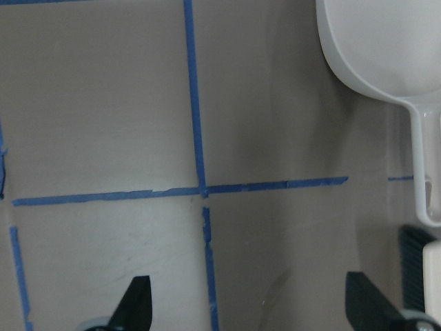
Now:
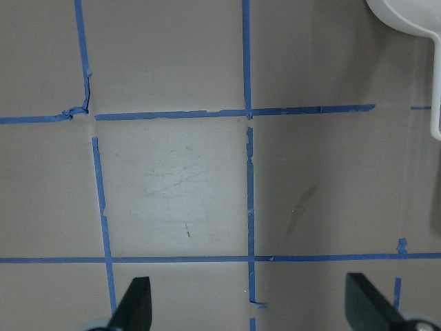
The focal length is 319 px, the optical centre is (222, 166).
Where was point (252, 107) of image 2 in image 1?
[207, 184]
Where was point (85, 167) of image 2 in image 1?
[1, 264]
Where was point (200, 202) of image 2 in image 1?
hidden
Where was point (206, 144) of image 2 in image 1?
[153, 229]
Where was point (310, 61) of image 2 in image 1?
[271, 130]
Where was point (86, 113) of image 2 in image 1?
[1, 198]
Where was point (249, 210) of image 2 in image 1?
[211, 305]
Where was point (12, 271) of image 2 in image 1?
out of view
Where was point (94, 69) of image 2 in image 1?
[9, 146]
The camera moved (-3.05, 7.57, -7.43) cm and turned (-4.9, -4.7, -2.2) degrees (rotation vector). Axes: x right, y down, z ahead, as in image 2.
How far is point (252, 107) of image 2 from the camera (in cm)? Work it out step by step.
Same point in image 1: (207, 184)
Lens distortion: small
Corrected for the turn = (207, 184) rotated by (4.9, 4.7, 2.2) degrees = (233, 157)
Shift in y = 157 − 107 = 50 px
Pixels from centre = 157 − 166 = -9 px
Depth = (focal length × move down − pixels from centre × move ahead) ÷ shift = (319 × 7.57 − (-9) × (-7.43)) ÷ 50 = (2414.83 − 66.87) ÷ 50 = 2347.96 ÷ 50 = 47.0 cm
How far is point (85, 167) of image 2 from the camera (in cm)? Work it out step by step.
Same point in image 1: (1, 264)
Lens distortion: small
Corrected for the turn = (1, 264) rotated by (4.9, 4.7, 2.2) degrees = (39, 223)
Shift in y = 223 − 167 = 56 px
Pixels from centre = 223 − 166 = 57 px
Depth = (focal length × move down − pixels from centre × move ahead) ÷ shift = (319 × 7.57 − 57 × (-7.43)) ÷ 56 = (2414.83 − (-423.51)) ÷ 56 = 2838.34 ÷ 56 = 50.7 cm
